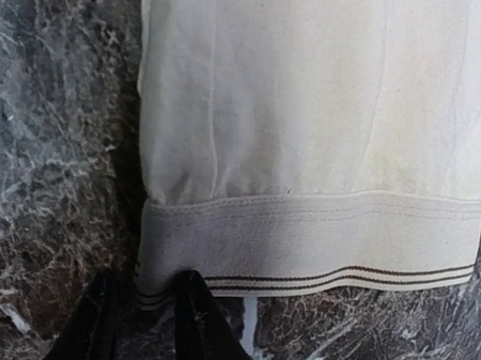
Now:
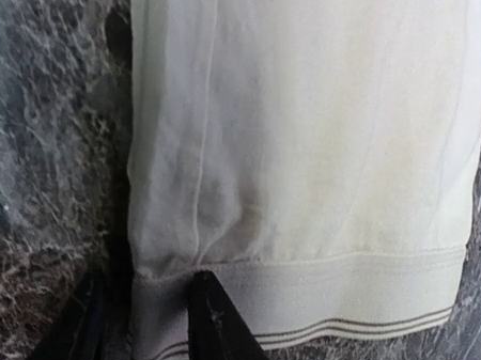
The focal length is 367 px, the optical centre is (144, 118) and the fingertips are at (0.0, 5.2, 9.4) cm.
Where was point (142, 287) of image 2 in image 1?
[153, 213]
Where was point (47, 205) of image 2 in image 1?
[53, 116]
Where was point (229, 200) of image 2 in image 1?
[244, 120]
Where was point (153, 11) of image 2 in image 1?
out of view
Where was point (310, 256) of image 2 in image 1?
[330, 190]
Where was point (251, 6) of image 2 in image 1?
out of view
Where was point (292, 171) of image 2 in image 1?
[306, 97]
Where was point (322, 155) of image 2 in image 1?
[335, 83]
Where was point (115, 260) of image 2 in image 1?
[122, 179]
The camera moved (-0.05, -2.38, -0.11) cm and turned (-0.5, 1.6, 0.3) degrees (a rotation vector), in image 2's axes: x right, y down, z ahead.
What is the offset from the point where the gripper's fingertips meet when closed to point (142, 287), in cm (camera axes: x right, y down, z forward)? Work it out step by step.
Match in image 1: (153, 213)
Lens distortion: too large to triangulate
Estimated depth ≈ 9.3 cm
Right of the camera ≈ 0.0 cm
Down from the camera ≈ 4.6 cm
From the fingertips = (right, down, depth) - fingertips = (0.0, 4.6, 9.3) - (0.0, 5.2, 9.4) = (0.0, -0.6, -0.1) cm
Would the fingertips close on that exact spot? yes
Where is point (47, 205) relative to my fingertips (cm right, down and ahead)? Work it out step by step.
Match in image 1: (53, 116)
Lens distortion: small
Without the rotation = (53, 116) rotated by (0.5, -1.6, -0.3) degrees = (42, 113)
Disparity in y = 113 - 205 = -92 px
Pixels from centre = 113 - 118 = -5 px
Depth = (focal length * move down - pixels from centre * move ahead) / disparity = (367 * (-2.38) - (-5) * (-0.11)) / (-92) = (-873.46 - 0.55) / (-92) = -874.01 / (-92) = 9.5 cm
Right of the camera = (x - centre x) * depth / focal length = (47 - 144) * 9.5 / 367 = -2.5 cm
Down from the camera = (y - centre y) * depth / focal length = (205 - 118) * 9.5 / 367 = 2.3 cm
From the fingertips = (right, down, depth) - fingertips = (-2.5, 2.3, 9.5) - (0.0, 5.2, 9.4) = (-2.5, -2.9, 0.1) cm
Would the fingertips close on that exact spot? no
